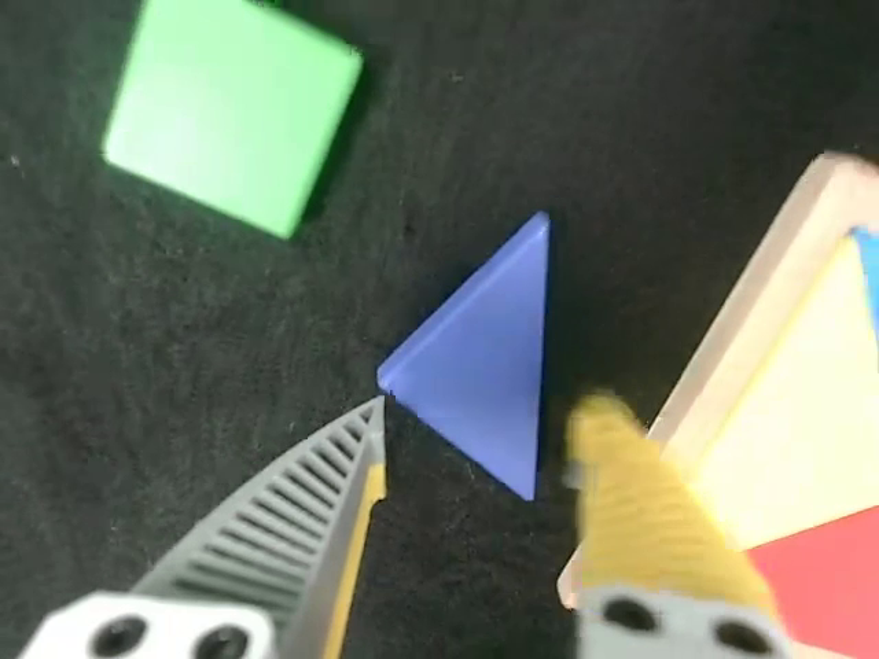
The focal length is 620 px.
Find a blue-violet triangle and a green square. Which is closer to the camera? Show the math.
Blue-violet triangle: pixel (481, 360), depth: about 12.6 cm
Green square: pixel (235, 111), depth: about 10.3 cm
Comparison: 10.3 < 12.6
Closer to the camera: green square
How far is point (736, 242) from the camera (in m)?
0.123
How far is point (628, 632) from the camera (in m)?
0.072
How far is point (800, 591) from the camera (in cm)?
15.1
